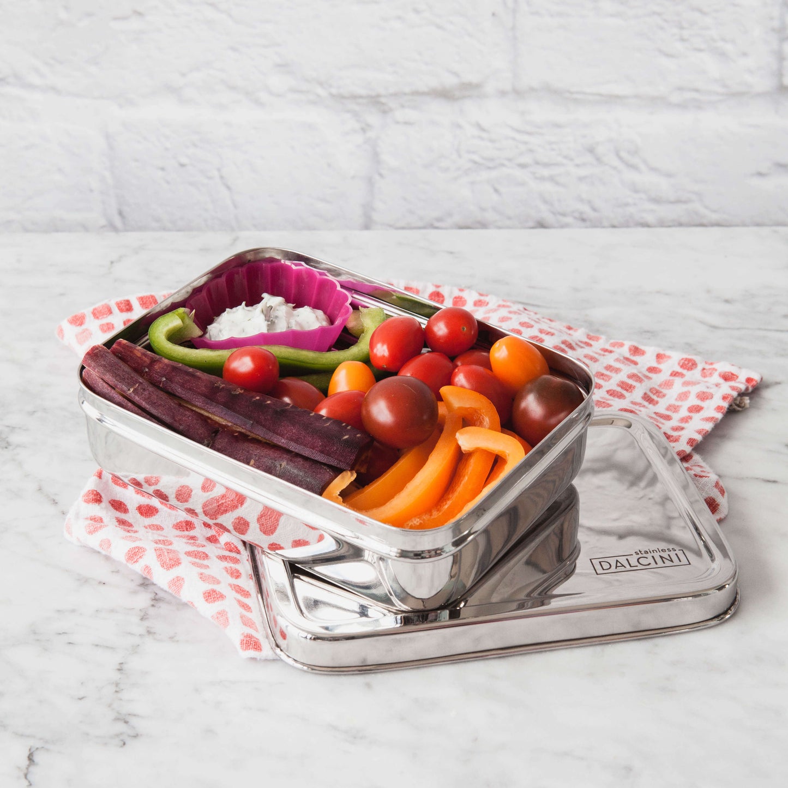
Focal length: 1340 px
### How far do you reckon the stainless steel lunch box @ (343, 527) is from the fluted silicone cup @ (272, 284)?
21.2 cm or so.

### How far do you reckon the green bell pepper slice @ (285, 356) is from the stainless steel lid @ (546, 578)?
16.4 cm or so.

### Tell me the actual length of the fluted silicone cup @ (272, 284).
It measures roughly 8.2 cm.

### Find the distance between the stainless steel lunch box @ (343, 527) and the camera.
Looks like 50.1 cm.

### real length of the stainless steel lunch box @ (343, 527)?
Probably 18.3 cm.

